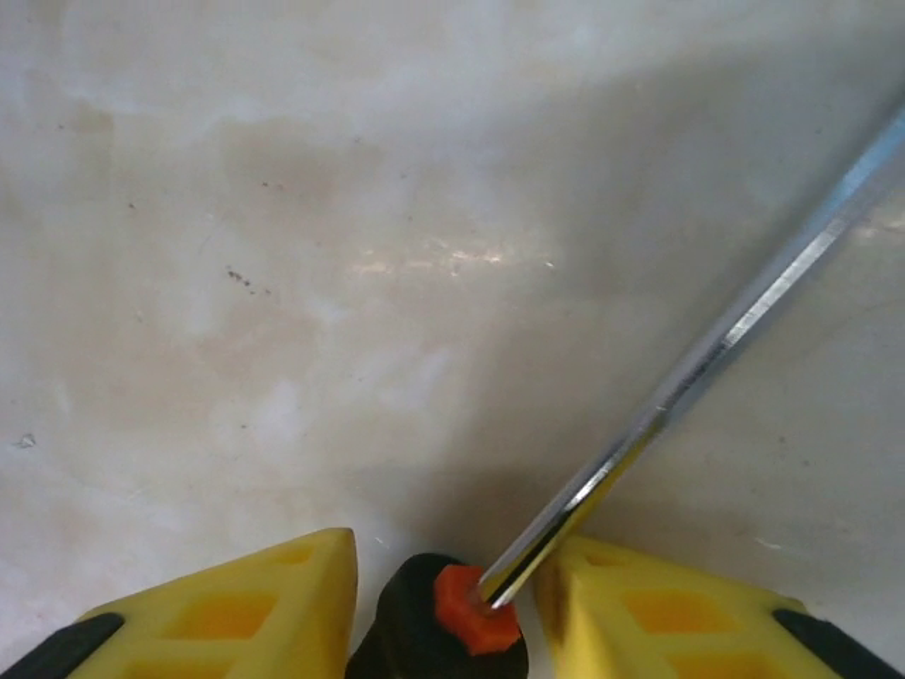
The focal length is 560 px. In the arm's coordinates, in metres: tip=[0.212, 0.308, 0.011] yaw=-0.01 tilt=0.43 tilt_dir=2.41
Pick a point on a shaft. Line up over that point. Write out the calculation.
Shaft: at (874, 173)
Where the gripper would land: (456, 555)
Offset right in the picture ≈ 0.053 m
Offset up in the picture ≈ 0.061 m
Picture right, in the arm's axes = (cos(yaw), sin(yaw)) = (cos(-0.01), sin(-0.01)) = (1.000, -0.010)
Picture up, in the arm's axes = (-sin(yaw), cos(yaw)) = (0.010, 1.000)
Move = offset right · picture right + offset up · picture up = 0.053 · (1.000, -0.010) + 0.061 · (0.010, 1.000) = (0.054, 0.060) m
New position = tip + move = (0.212, 0.308) + (0.054, 0.060) = (0.266, 0.368) m
Length of the move = √(0.054² + 0.060²) = 0.081 m
Lined up before moving (within 0.02 m)? 0.081 ≥ 0.02, so no
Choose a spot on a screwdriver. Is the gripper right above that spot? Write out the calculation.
Screwdriver: at (444, 623)
Where the gripper would land: (456, 555)
Offset right in the picture ≈ 0.001 m
Offset up in the picture ≈ -0.005 m
Picture right, in the arm's axes = (cos(yaw), sin(yaw)) = (cos(-0.01), sin(-0.01)) = (1.000, -0.010)
Picture up, in the arm's axes = (-sin(yaw), cos(yaw)) = (0.010, 1.000)
Move = offset right · picture right + offset up · picture up = 0.001 · (1.000, -0.010) + (-0.005) · (0.010, 1.000) = (0.001, -0.005) m
New position = tip + move = (0.212, 0.308) + (0.001, -0.005) = (0.213, 0.303) m
Length of the move = √(0.001² + (-0.005)²) = 0.005 m
Lined up (within 0.02 m)? 0.005 < 0.02, so yes
